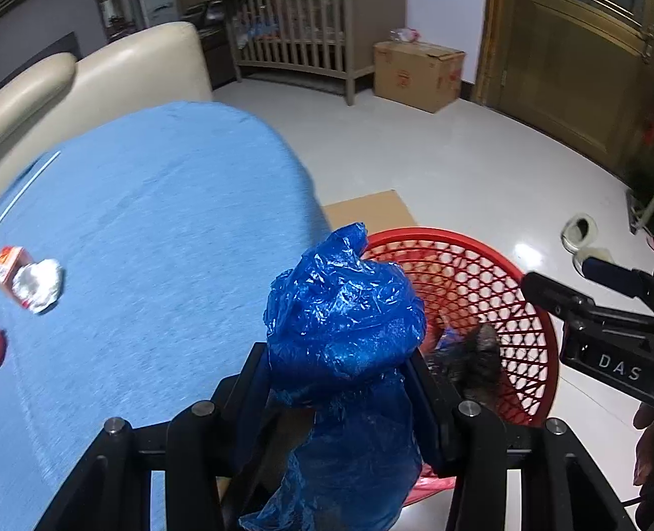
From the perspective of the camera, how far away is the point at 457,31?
147.3 centimetres

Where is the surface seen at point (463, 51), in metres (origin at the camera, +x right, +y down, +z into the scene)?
(0.904, -1.451, 1.554)

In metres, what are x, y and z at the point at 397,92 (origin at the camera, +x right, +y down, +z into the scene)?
(0.441, -1.098, 1.699)

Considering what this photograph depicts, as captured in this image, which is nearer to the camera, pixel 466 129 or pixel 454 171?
pixel 454 171

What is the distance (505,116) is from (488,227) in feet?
4.00

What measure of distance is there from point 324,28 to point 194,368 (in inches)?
75.76

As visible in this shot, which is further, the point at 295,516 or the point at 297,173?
the point at 297,173

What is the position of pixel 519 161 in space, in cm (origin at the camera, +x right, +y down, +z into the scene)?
(102.2, -56.3, 134.4)

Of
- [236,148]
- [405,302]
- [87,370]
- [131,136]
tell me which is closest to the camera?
[405,302]

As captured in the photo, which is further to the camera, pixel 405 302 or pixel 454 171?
pixel 454 171

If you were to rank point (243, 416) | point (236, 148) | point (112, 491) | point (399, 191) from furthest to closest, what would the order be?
point (399, 191) → point (236, 148) → point (243, 416) → point (112, 491)

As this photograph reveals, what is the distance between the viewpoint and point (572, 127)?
1392 millimetres

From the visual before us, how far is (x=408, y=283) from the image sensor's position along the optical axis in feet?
0.38

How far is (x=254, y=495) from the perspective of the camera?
0.437ft

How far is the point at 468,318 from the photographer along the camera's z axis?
33.1 cm

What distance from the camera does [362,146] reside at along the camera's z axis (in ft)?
4.71

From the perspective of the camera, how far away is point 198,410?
0.240 feet

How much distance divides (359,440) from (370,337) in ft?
0.12

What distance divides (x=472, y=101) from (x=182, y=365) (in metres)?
2.30

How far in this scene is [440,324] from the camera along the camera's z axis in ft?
1.18

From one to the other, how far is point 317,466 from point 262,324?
0.395 feet

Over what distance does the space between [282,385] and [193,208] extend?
0.23 meters

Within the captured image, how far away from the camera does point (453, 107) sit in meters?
1.72
